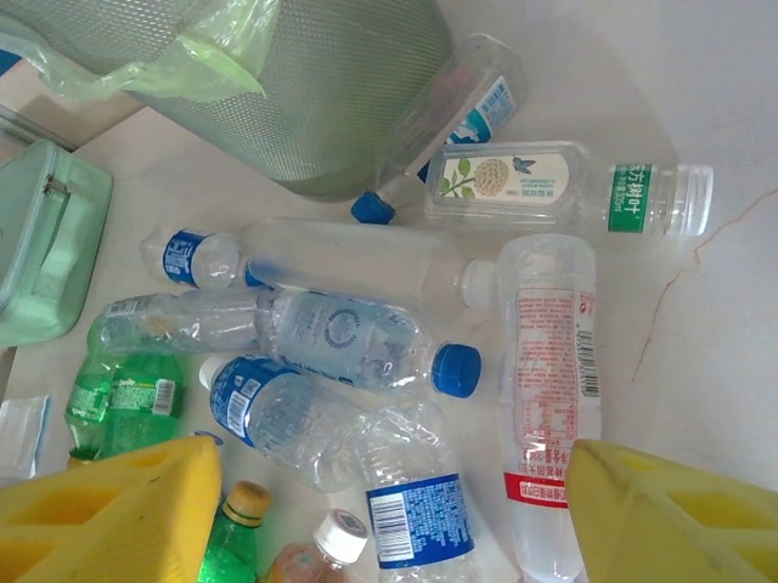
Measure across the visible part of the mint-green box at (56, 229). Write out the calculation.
Real size ≈ 25.0 cm
Edge pixels: (56, 146), (56, 335)
Size in the image = 335 - 146 = 189 px
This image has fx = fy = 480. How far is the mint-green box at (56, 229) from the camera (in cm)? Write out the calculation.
Distance from the camera = focal length × real size / size in the image = 480 × 25.0 / 189 = 63.5 cm
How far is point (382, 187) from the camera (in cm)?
36.2
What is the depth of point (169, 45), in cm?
24.9
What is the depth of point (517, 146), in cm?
29.4
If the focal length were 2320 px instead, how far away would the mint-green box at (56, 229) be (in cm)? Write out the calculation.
Distance from the camera = focal length × real size / size in the image = 2320 × 25.0 / 189 = 306.9 cm
